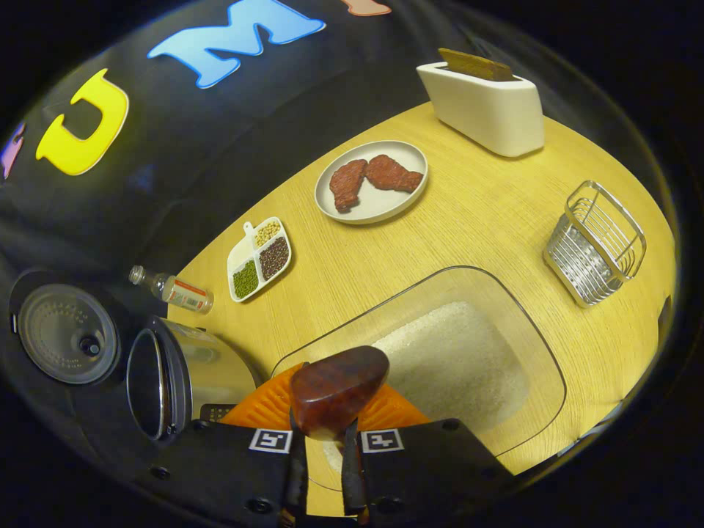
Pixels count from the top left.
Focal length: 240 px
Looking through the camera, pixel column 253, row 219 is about 0.513 meters away.
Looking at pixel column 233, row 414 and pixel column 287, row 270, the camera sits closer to pixel column 233, row 414.
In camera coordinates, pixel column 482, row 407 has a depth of 0.167 meters.
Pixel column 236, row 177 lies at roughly 0.501 meters from the camera.
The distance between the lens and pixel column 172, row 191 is 0.434 meters.
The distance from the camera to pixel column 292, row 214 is 0.451 meters.
